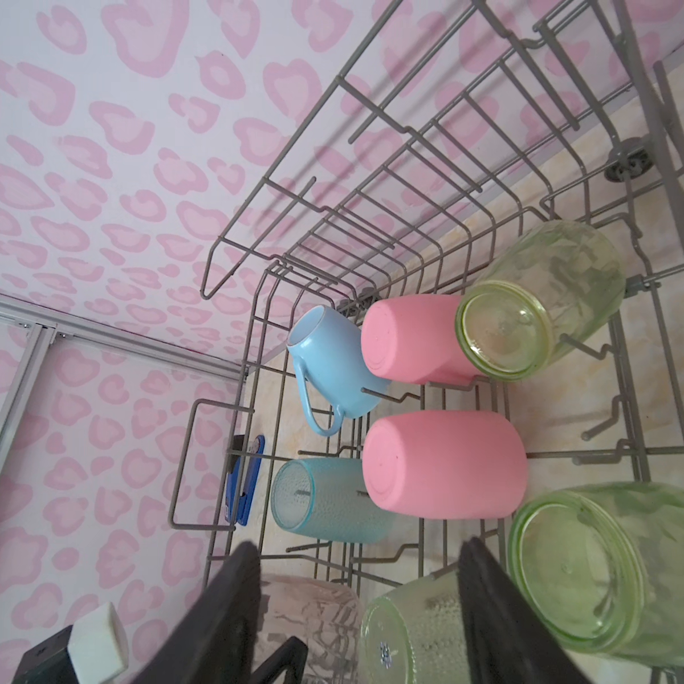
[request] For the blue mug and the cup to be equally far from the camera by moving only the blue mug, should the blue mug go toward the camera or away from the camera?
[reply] toward the camera
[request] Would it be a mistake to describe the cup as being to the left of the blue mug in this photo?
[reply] yes
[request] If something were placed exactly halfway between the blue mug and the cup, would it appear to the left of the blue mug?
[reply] no
